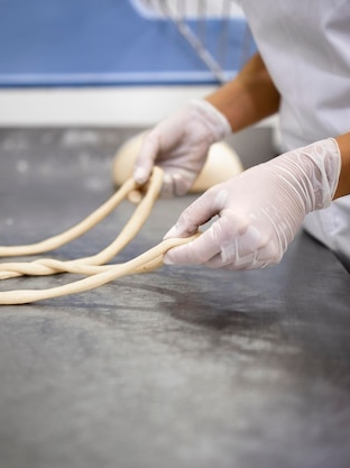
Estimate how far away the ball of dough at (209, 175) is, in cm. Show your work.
Edge pixels: (114, 156), (243, 169)
Physical size ≈ 30.3 cm
Size in pixels = √((243 − 114)² + (169 − 156)²) = 130 px
Focal length ≈ 550 px
Depth = focal length × physical size ÷ size in pixels = 550 × 30.3 ÷ 130 = 128.2 cm
